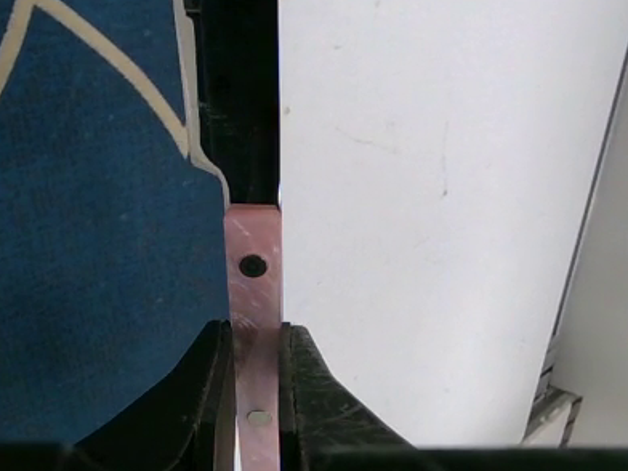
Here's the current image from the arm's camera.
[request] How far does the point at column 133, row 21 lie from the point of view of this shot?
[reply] 17.1 centimetres
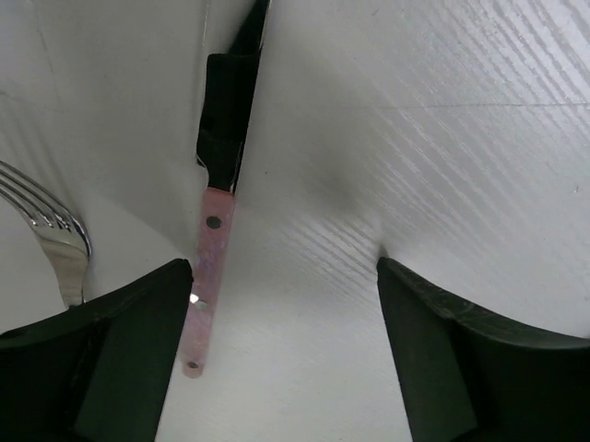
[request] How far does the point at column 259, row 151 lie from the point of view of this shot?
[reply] 12.5 centimetres
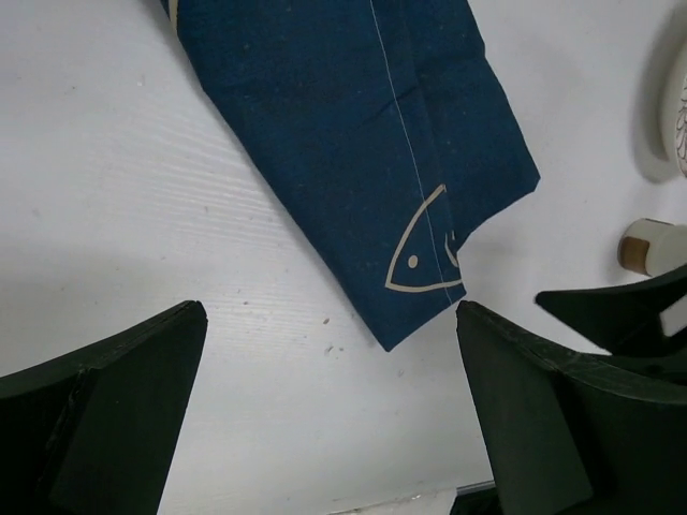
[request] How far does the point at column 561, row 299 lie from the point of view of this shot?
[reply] 35.5 centimetres
